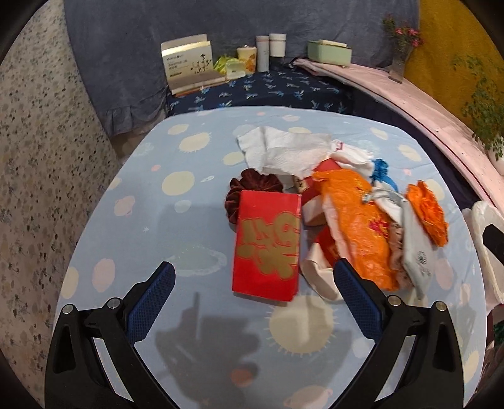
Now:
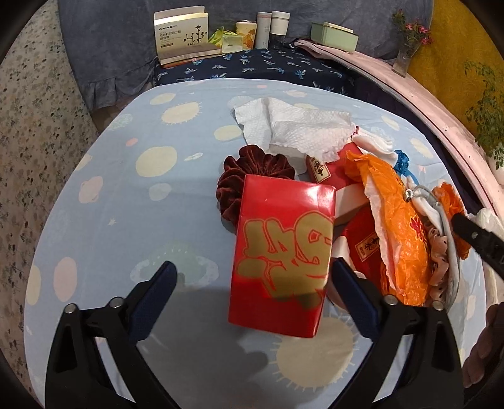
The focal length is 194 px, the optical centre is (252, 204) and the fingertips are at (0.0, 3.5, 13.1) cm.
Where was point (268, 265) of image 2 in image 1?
[257, 248]
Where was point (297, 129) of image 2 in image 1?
[282, 154]
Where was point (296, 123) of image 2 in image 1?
[284, 148]
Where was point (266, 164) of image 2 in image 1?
[261, 182]
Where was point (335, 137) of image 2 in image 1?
[313, 156]
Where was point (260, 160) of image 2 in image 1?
[256, 180]
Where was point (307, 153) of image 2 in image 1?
[288, 171]
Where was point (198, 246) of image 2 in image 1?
[212, 243]
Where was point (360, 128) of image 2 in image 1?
[344, 144]
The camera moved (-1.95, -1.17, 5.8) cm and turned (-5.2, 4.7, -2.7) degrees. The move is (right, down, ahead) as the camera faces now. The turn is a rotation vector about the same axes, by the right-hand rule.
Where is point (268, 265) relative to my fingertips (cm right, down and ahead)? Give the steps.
In image 1: (257, 248)
Lens distortion: small
Corrected for the turn = (257, 248) rotated by (5.2, -4.7, 2.7) degrees = (239, 230)
Parallax in y = 230 − 265 = -35 px
Pixels from centre = 230 − 204 = 26 px
Depth = (focal length × move down − pixels from centre × move ahead) ÷ parallax = (194 × (-1.17) − 26 × 5.8) ÷ (-35) = (-226.98 − 150.8) ÷ (-35) = -377.78 ÷ (-35) = 10.8 cm
Right of the camera = (x − centre x) × depth ÷ focal length = (268 − 252) × 10.8 ÷ 194 = 0.9 cm
Down from the camera = (y − centre y) × depth ÷ focal length = (265 − 204) × 10.8 ÷ 194 = 3.4 cm
Offset = (right, down, depth) − fingertips = (0.9, 3.4, 10.8) − (0.0, 3.5, 13.1) = (0.9, -0.1, -2.3) cm
Is that point where the fingertips would close? yes
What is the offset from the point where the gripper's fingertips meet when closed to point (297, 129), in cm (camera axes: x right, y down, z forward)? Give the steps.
In image 1: (282, 154)
Lens distortion: small
Corrected for the turn = (282, 154) rotated by (5.2, -4.7, 2.7) degrees = (269, 136)
Parallax in x = 269 − 297 = -28 px
Pixels from centre = 269 − 252 = 17 px
Depth = (focal length × move right − pixels from centre × move ahead) ÷ parallax = (194 × (-1.95) − 17 × 5.8) ÷ (-28) = (-378.3 − 98.6) ÷ (-28) = -476.9 ÷ (-28) = 17.0 cm
Right of the camera ≈ 4.2 cm
Down from the camera ≈ -7.0 cm
Offset = (right, down, depth) − fingertips = (4.2, -7.0, 17.0) − (0.0, 3.5, 13.1) = (4.2, -10.5, 3.9) cm
Is that point where the fingertips would close? no
